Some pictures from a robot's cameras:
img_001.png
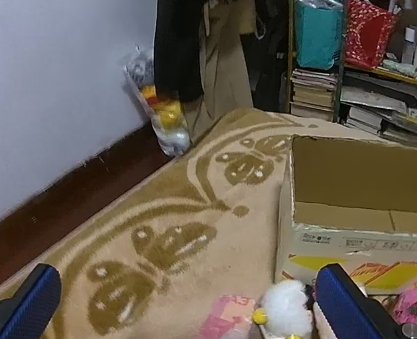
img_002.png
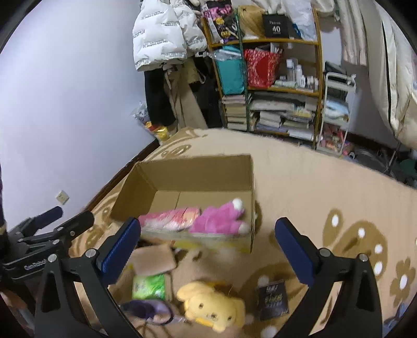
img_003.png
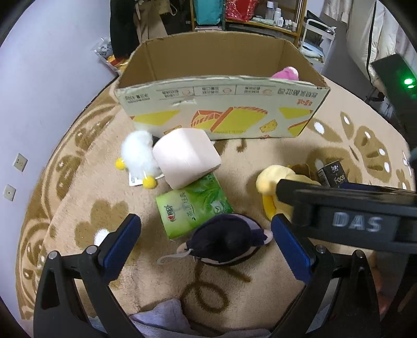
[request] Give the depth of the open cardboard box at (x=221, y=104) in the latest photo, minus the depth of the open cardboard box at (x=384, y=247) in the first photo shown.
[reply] -0.071m
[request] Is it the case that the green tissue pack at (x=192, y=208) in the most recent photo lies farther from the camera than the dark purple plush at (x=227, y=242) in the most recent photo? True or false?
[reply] True
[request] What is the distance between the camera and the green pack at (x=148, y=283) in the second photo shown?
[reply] About 0.225m
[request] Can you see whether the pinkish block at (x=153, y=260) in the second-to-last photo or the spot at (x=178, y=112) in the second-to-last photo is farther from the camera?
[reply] The spot at (x=178, y=112) in the second-to-last photo
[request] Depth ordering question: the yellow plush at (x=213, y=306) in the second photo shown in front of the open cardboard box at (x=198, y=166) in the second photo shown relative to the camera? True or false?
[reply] True
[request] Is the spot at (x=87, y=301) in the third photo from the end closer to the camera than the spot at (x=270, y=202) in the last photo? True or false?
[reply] False
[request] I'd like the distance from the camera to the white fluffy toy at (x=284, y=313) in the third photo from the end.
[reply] About 0.246m
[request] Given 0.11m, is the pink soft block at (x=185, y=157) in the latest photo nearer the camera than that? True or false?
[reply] False
